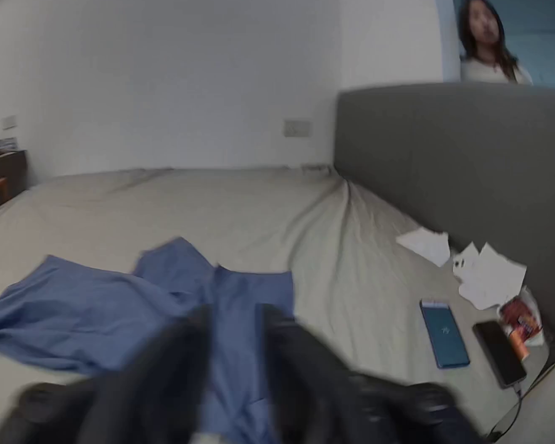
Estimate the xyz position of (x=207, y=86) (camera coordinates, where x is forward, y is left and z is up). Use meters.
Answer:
(1.165, 0.379, 0.770)

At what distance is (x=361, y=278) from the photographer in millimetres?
494

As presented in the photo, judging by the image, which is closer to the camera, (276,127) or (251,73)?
(251,73)

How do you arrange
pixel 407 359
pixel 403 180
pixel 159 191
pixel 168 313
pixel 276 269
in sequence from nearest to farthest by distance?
1. pixel 407 359
2. pixel 168 313
3. pixel 276 269
4. pixel 403 180
5. pixel 159 191

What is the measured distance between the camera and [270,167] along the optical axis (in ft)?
4.48

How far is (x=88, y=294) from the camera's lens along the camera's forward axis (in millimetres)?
357

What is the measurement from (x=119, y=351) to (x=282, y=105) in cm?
138.8

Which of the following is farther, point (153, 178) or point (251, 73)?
point (251, 73)

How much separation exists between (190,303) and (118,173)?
1145mm

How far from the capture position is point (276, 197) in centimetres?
91.3

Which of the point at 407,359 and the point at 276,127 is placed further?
the point at 276,127

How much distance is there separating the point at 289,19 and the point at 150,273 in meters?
1.50

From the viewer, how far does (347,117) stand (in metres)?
1.16

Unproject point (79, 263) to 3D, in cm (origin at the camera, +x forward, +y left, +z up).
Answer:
(43.5, 46.9, -11.2)

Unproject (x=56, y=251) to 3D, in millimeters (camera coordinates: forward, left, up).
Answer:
(452, 586, -96)

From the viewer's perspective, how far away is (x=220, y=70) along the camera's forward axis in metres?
1.14

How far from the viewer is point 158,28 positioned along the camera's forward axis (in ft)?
3.09

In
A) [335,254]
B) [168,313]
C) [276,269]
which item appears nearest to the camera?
[168,313]

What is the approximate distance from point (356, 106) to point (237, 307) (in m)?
1.09

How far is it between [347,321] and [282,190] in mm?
685

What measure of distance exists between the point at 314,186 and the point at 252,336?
2.731 ft

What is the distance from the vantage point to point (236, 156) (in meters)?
1.38

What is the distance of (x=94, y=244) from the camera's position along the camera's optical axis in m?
0.52
